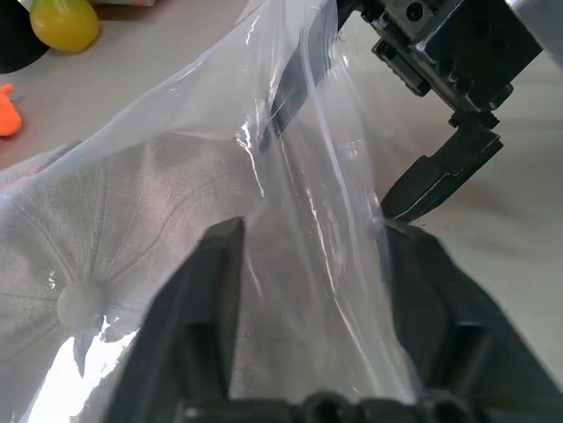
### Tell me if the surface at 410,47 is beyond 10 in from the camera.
No

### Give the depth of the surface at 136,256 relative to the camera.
Roughly 133 mm

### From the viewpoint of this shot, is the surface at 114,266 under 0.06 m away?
No

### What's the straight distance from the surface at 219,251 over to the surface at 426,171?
Roughly 117 mm

